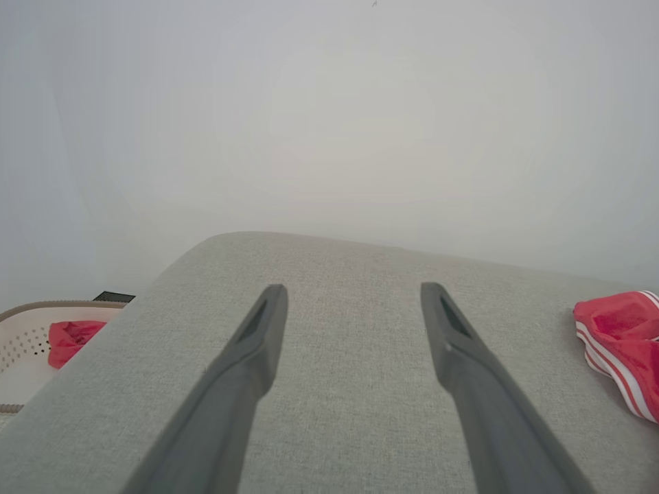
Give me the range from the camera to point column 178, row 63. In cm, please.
59.4 cm
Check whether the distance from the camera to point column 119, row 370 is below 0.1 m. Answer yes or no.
no
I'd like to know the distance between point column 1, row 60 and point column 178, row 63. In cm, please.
28.4 cm
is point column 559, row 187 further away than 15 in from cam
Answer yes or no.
yes
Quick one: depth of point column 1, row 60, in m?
0.560 m
